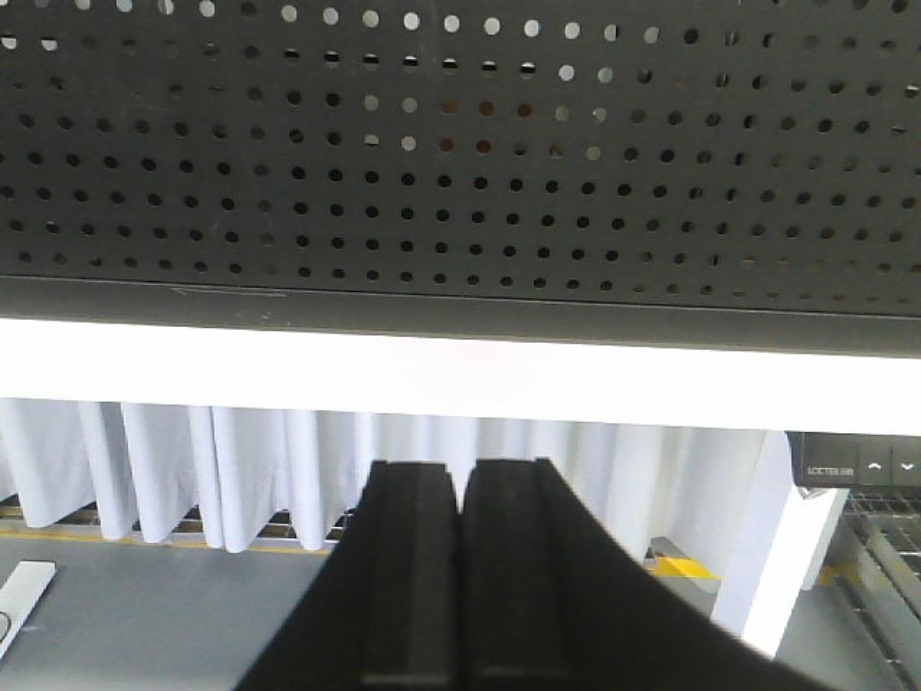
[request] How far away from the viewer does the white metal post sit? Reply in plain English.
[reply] Relative to the camera, the white metal post sits at a depth of 0.727 meters.
